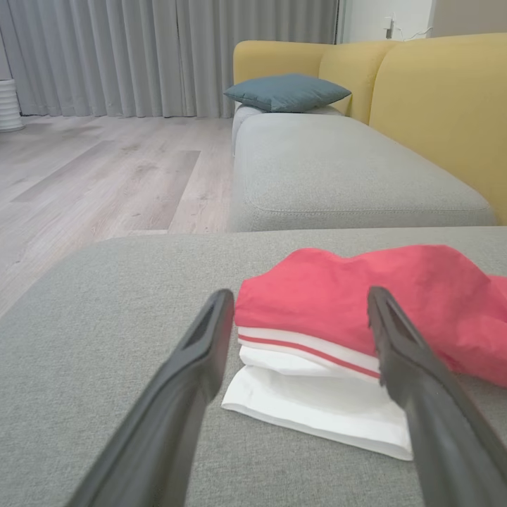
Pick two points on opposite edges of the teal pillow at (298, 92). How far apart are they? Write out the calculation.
Physical span ≈ 65.3 cm
Edge pixels: (224, 92), (350, 92)
Span in the image = 350 - 224 = 126 px
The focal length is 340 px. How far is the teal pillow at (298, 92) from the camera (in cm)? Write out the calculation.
Depth = focal length * physical span / span in the image = 340 * 65.3 / 126 = 176.2 cm
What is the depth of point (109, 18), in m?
2.937
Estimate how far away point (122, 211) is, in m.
1.422
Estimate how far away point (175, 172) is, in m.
1.883
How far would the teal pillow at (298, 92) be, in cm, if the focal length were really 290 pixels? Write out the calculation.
Depth = focal length * physical span / span in the image = 290 * 65.3 / 126 = 150.3 cm
